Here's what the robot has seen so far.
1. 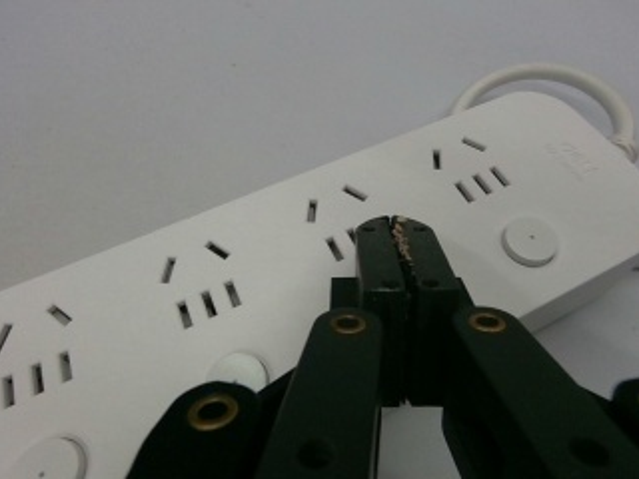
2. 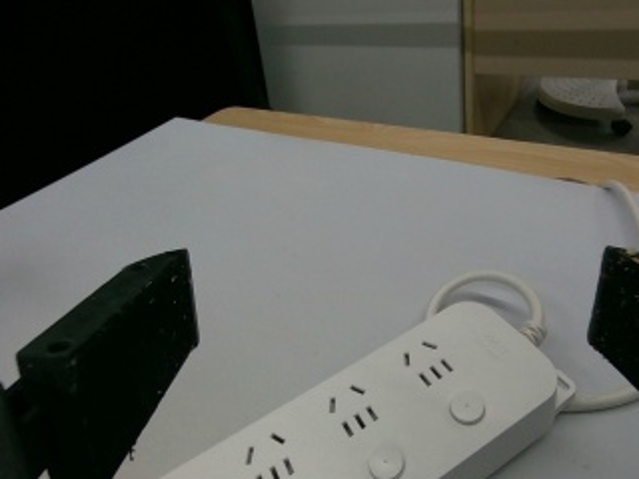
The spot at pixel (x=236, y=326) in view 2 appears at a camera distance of 31 centimeters.
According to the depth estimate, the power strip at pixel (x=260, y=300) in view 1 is 11 centimeters from the camera.
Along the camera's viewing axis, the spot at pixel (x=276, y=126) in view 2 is 65 centimeters out.
